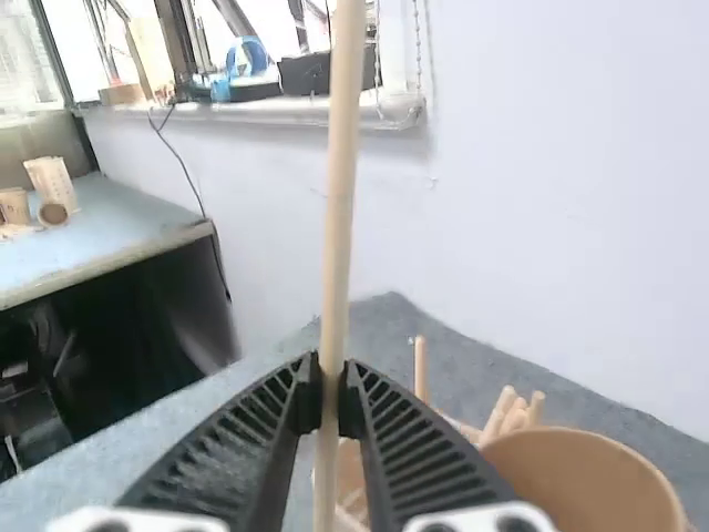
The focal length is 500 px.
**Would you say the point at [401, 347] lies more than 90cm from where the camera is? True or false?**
False.

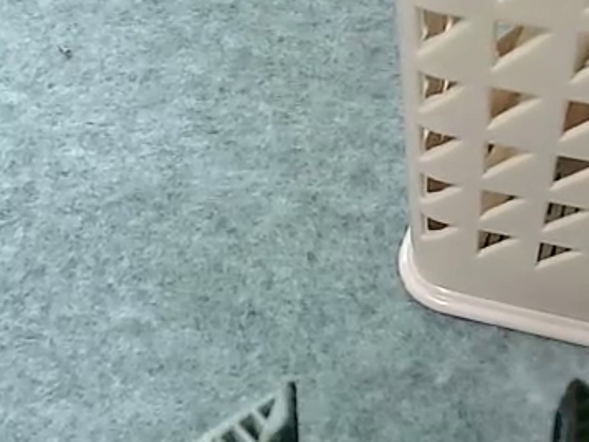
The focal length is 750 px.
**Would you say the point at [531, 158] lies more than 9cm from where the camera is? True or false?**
True.

